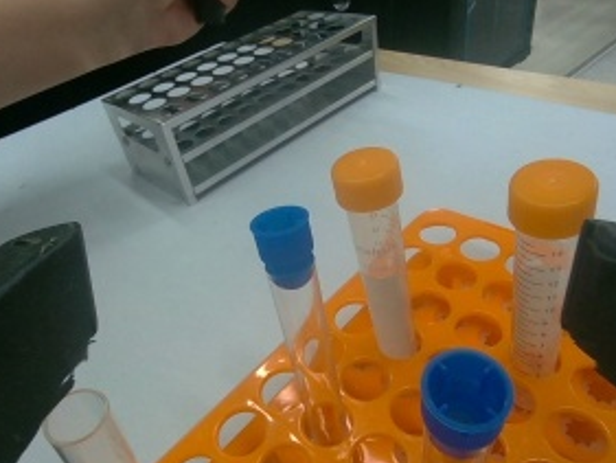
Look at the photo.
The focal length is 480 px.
Q: How much distance separates the camera from the uncapped tube at [90, 444], in meters? A rough figure will do. Tell me briefly.
A: Somewhere near 0.11 m.
Q: Depth reading at the metal rack at [253, 82], in meters? A rough figure will do. Tell me briefly.
A: Looks like 0.38 m.
Q: The point at [167, 12] is how far from the camera, in meters? A rough figure will do. Tell me briefly.
A: 0.39 m, roughly.
Q: Identify the one closer to the camera: the point at [279, 328] or the point at [450, 345]. Tell me briefly.
A: The nearer one is the point at [450, 345].
Q: Work out how far the metal rack at [253, 82] is from the point at [450, 345]. Measure in meters. A rough figure will do. Tell me briefly.
A: Somewhere around 0.28 m.
